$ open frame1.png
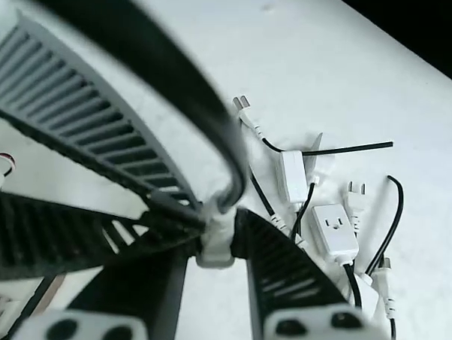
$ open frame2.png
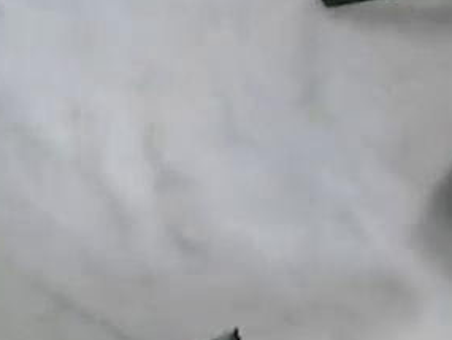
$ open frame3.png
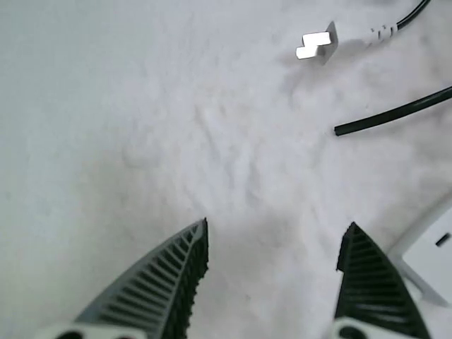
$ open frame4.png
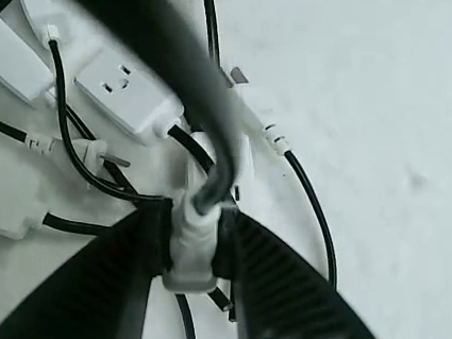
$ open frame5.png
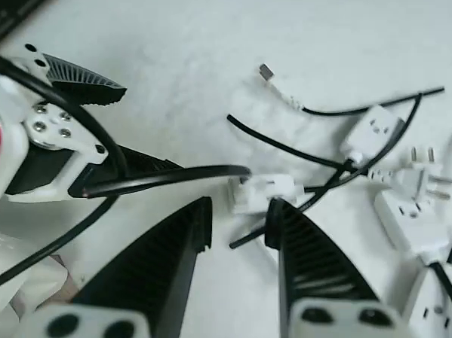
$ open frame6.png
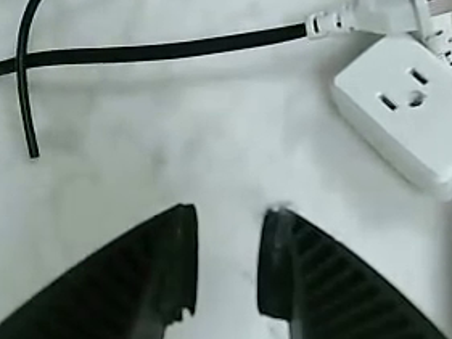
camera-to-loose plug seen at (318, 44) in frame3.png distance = 15.1 centimeters
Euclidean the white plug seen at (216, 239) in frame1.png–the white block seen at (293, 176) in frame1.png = 20.3 centimeters
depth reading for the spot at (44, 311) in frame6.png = 10.7 centimeters
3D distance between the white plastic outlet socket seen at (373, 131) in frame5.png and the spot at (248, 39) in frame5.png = 15.8 centimeters
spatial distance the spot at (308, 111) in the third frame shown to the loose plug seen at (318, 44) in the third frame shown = 3.1 centimeters
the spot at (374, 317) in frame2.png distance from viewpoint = 13.5 centimeters
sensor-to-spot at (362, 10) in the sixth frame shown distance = 22.9 centimeters
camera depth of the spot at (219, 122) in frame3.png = 17.1 centimeters
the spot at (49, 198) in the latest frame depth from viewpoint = 25.7 centimeters
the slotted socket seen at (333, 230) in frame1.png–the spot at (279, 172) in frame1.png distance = 7.4 centimeters
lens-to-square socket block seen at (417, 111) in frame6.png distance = 21.1 centimeters
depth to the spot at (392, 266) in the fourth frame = 22.0 centimeters
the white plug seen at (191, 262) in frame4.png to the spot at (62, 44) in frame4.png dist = 17.3 centimeters
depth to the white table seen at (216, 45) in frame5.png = 34.4 centimeters
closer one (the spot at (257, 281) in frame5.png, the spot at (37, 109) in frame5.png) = the spot at (37, 109) in frame5.png
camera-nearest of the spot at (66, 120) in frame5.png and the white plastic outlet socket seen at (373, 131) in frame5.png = the spot at (66, 120) in frame5.png
